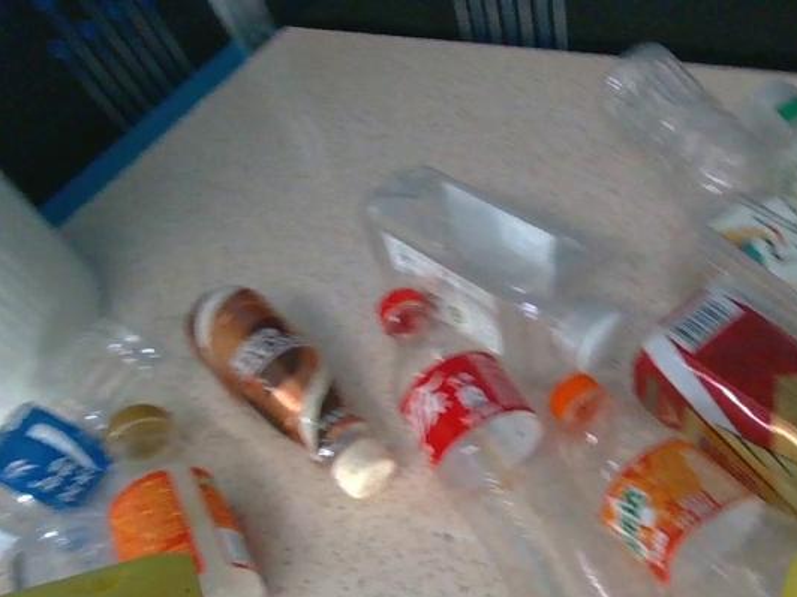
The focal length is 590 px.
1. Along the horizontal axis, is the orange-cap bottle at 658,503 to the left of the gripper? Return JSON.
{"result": false}
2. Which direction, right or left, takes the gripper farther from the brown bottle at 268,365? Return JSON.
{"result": "right"}
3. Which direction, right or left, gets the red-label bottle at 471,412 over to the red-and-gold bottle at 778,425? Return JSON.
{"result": "right"}
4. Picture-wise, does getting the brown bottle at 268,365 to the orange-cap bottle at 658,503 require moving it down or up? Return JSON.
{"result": "down"}
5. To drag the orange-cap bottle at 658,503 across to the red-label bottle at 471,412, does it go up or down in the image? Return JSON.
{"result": "up"}
